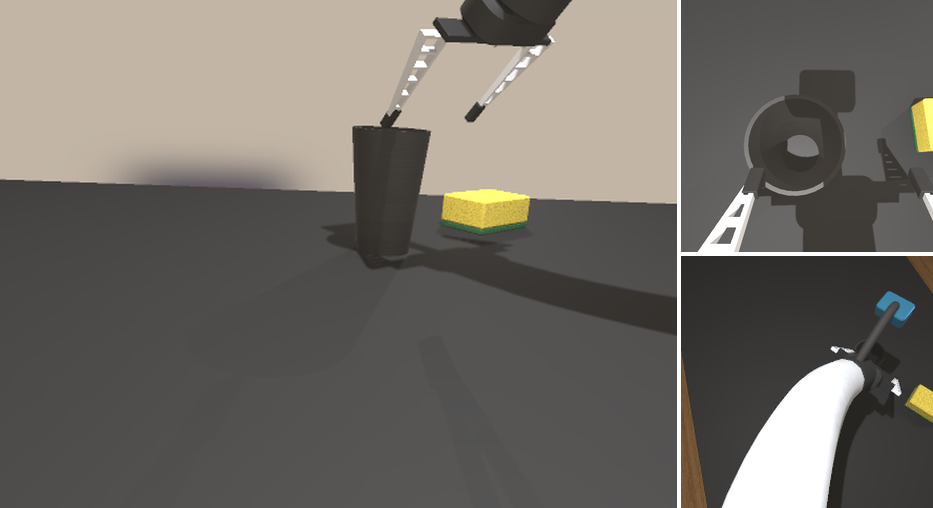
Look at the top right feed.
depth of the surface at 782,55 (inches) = 11.5
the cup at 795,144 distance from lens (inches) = 10.5
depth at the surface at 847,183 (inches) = 10.3
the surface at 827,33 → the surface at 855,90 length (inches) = 3.4
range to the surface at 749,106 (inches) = 11.0
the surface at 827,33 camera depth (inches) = 11.7
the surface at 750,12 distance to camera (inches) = 11.9
